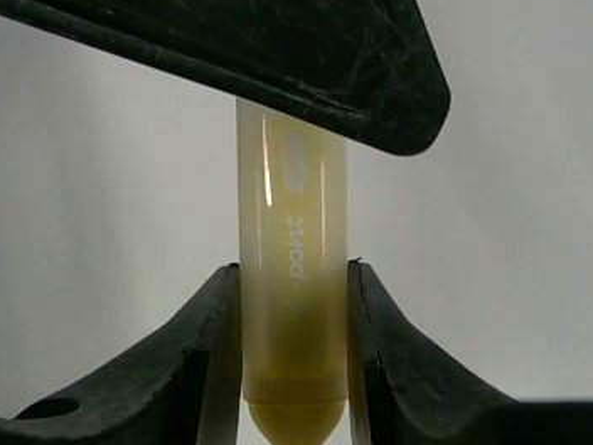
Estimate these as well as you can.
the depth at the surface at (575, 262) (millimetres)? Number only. 362
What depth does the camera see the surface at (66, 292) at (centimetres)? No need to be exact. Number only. 35
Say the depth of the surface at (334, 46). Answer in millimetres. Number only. 100
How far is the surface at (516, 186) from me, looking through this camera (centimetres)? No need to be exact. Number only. 38
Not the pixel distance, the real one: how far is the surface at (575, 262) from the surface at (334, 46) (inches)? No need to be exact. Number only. 12
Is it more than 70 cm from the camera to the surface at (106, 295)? No
